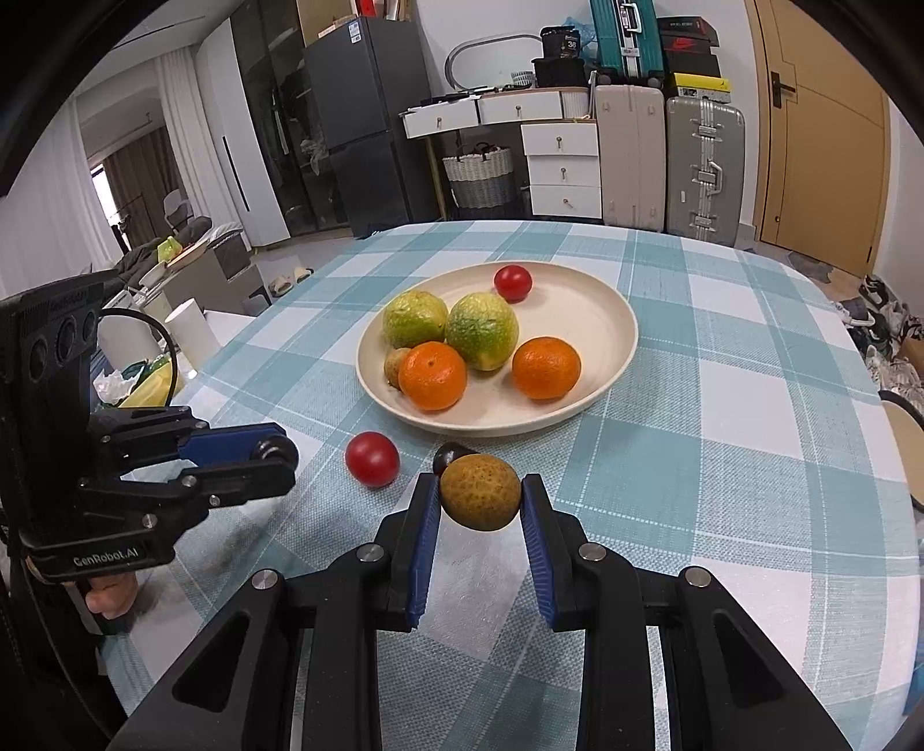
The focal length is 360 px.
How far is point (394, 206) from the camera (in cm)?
193.1
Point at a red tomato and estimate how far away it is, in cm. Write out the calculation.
Position in the image: (373, 460)
Opposite edges: (352, 438), (393, 480)
Apparent size = sqrt((393 - 352)**2 + (480 - 438)**2) = 59 px
Actual size ~ 3.2 cm
Depth = focal length * actual size / apparent size = 360 * 3.2 / 59 = 19.5 cm
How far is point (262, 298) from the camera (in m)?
1.619
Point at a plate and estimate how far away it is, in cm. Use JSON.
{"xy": [572, 306], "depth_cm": 28.8}
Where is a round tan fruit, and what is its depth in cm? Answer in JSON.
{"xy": [479, 489], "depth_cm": 11.2}
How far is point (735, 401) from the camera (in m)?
0.198
